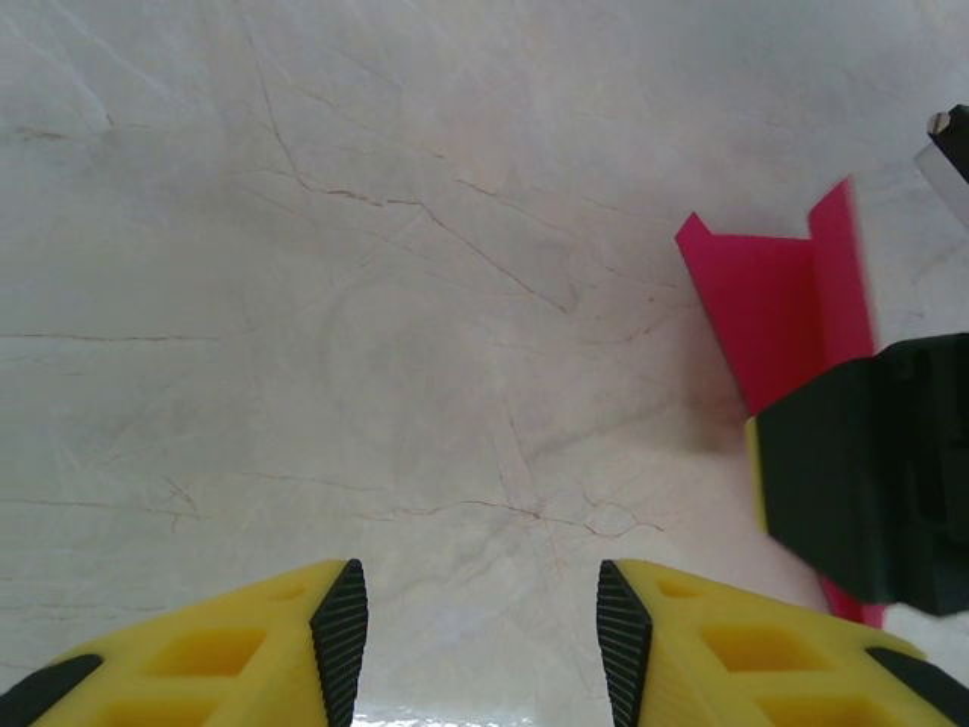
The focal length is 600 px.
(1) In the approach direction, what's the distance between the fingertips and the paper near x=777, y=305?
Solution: 161mm.
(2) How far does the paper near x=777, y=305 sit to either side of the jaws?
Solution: Right by 124mm.
